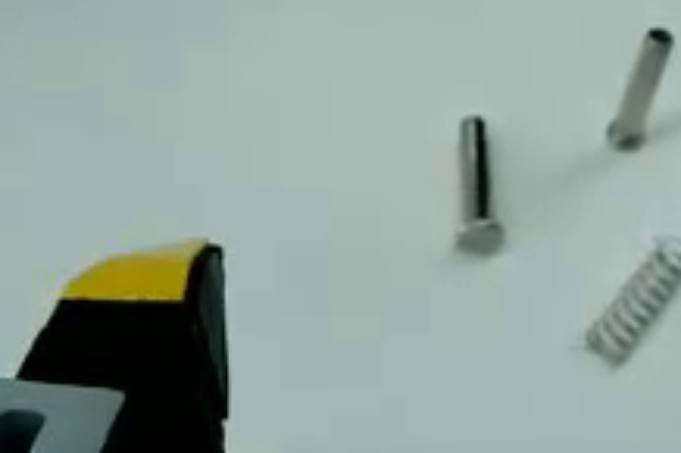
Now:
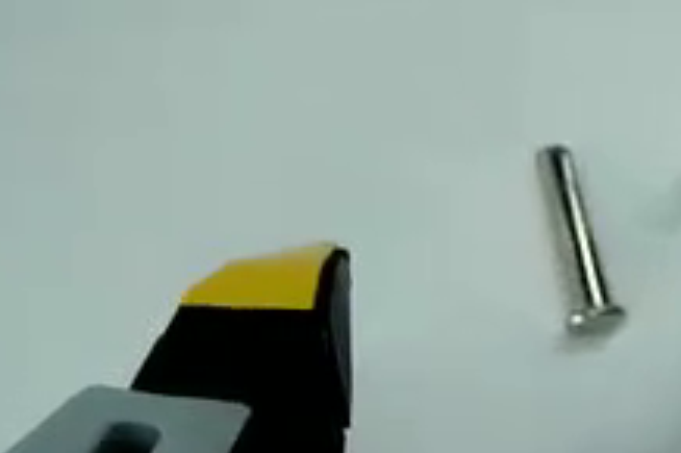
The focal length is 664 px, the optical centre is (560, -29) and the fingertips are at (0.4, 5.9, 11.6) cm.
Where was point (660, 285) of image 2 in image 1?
[539, 234]
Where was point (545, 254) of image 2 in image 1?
[453, 194]
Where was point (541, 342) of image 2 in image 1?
[437, 252]
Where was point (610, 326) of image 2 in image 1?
[493, 250]
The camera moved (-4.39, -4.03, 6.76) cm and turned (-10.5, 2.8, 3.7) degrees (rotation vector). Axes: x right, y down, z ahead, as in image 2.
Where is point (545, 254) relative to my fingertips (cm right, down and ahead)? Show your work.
In image 1: (453, 194)
Lens distortion: noticeable, but triangulation still works here
With the camera's turn undone = (453, 194) rotated by (10.5, -2.8, -3.7) degrees = (435, 74)
Parallax in y = 74 - 254 = -180 px
Pixels from centre = 74 - (-29) = 103 px
Depth = (focal length × move down - pixels from centre × move ahead) / parallax = (664 × (-4.03) - 103 × 6.76) / (-180) = (-2675.92 - 696.28) / (-180) = -3372.2 / (-180) = 18.7 cm
Right of the camera ≈ -0.5 cm
Down from the camera ≈ 8.6 cm
Offset = (right, down, depth) - fingertips = (-0.5, 8.6, 18.7) - (0.4, 5.9, 11.6) = (-0.9, 2.7, 7.1) cm
Between the fingers? no
